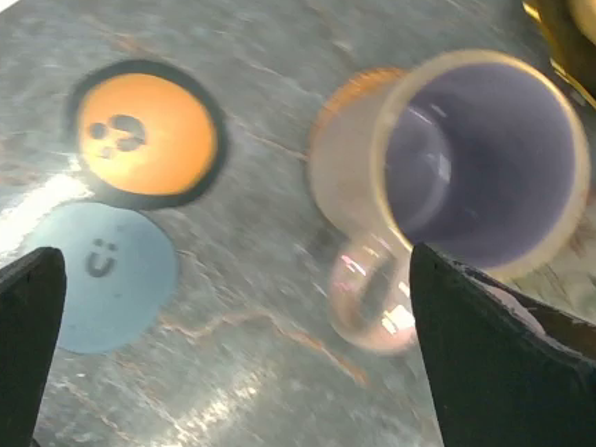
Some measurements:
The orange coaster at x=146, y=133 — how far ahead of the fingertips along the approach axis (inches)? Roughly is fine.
In the pointing direction, the distance still to close between the jaws and the orange coaster at x=146, y=133 is 6 in.
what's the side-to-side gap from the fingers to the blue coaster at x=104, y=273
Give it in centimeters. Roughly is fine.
The horizontal offset in the image from the tool tip to the blue coaster at x=104, y=273 is 7 cm to the left.
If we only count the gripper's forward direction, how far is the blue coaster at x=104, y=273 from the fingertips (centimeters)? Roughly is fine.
The approach-axis offset between the TCP and the blue coaster at x=104, y=273 is 9 cm.
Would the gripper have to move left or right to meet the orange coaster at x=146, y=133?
In this image, the orange coaster at x=146, y=133 sits on the gripper's left.
